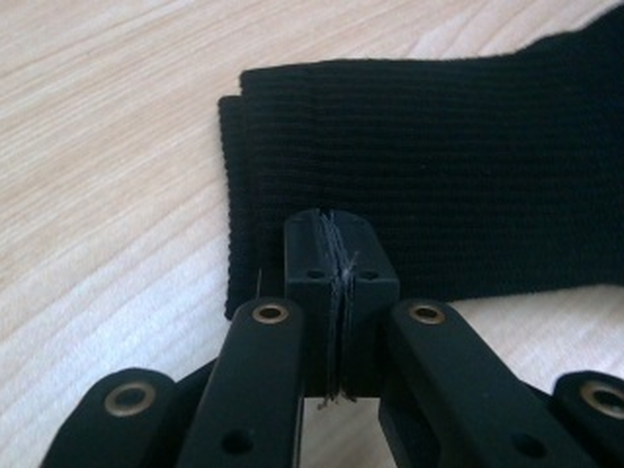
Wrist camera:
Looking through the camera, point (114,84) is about 15 centimetres away.
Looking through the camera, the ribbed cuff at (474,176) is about 11 centimetres away.
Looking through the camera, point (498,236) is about 11 centimetres away.
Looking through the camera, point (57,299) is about 12 centimetres away.
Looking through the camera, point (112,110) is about 15 centimetres away.
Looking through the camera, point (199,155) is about 14 centimetres away.
